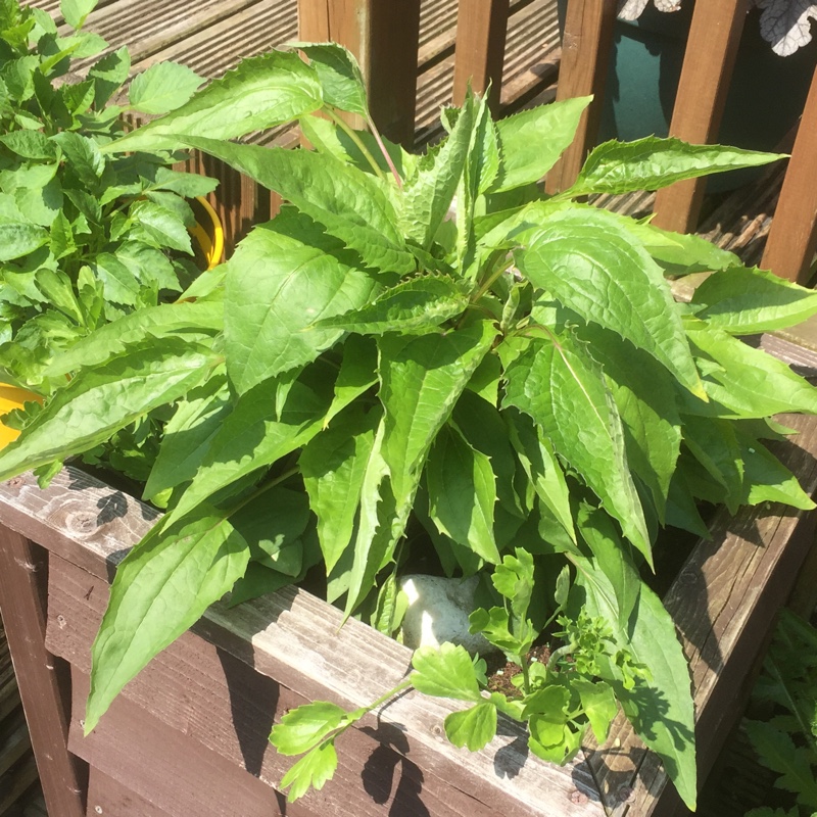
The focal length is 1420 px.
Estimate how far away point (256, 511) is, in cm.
109.7
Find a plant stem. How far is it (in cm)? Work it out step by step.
Position in the image: (355, 141)
Endpoints: (327, 106), (383, 177)
Apparent span = √((383 − 327)² + (177 − 106)²) = 90 px
True span ≈ 7.0 cm
Depth = focal length × true span ÷ apparent span = 1420 × 7.0 ÷ 90 = 110.4 cm
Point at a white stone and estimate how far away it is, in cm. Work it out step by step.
Position in the image: (440, 613)
Endpoints: (400, 581), (494, 652)
Apparent span = √((494 − 400)² + (652 − 581)²) = 118 px
True span ≈ 9.1 cm
Depth = focal length × true span ÷ apparent span = 1420 × 9.1 ÷ 118 = 109.5 cm
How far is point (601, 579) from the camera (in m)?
1.059
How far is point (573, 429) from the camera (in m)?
0.949
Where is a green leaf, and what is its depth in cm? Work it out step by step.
Position in the image: (325, 196)
Endpoints: (186, 137), (415, 261)
Apparent span = √((415 − 186)² + (261 − 137)²) = 260 px
True span ≈ 17.6 cm
Depth = focal length × true span ÷ apparent span = 1420 × 17.6 ÷ 260 = 96.1 cm
